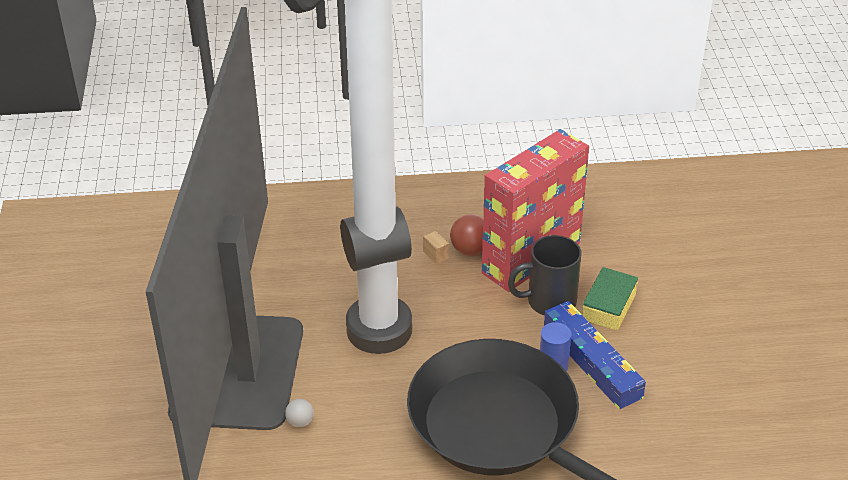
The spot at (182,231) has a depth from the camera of 1.56 m.
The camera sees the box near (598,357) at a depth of 1.91 m.
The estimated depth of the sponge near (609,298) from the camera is 2.01 m.
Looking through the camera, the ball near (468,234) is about 2.09 m away.
